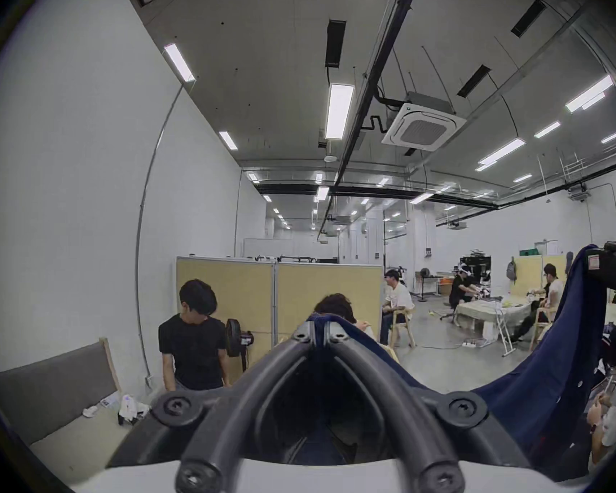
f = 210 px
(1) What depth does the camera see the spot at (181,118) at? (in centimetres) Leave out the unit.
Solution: 159
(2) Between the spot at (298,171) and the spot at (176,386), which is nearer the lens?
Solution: spot at (176,386)
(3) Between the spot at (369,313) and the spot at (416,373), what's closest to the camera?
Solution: spot at (369,313)
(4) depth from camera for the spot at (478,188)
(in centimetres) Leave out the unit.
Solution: 622
